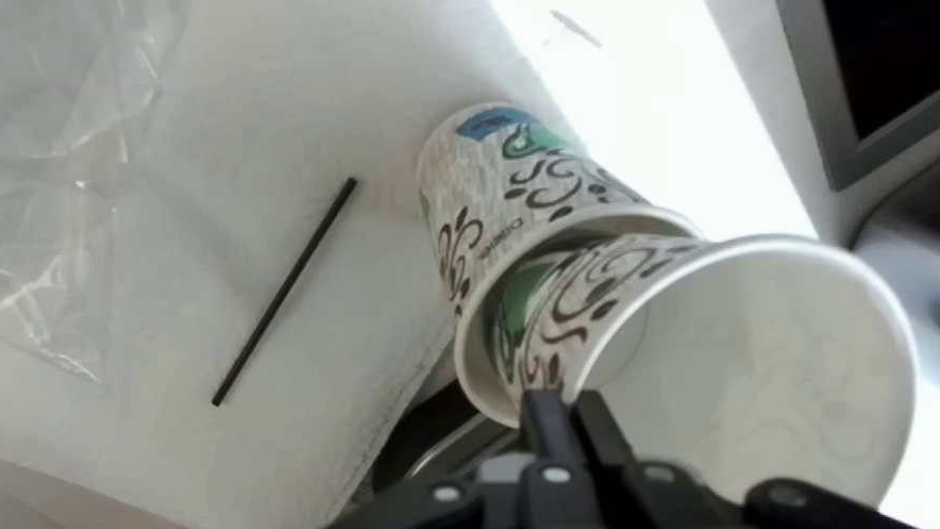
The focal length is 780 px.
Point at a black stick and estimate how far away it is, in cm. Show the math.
Pixel: (349, 186)
Endpoints: (213, 405), (354, 178)
Size in the image = sqrt((354 - 213)^2 + (405 - 178)^2) = 267 px
Real size ≈ 12.2 cm
Depth = focal length * real size / size in the image = 780 * 12.2 / 267 = 35.6 cm
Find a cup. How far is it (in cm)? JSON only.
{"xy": [736, 341], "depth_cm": 20.7}
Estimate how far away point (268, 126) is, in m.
0.306
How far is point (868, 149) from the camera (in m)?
0.374
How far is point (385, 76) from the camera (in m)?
0.306
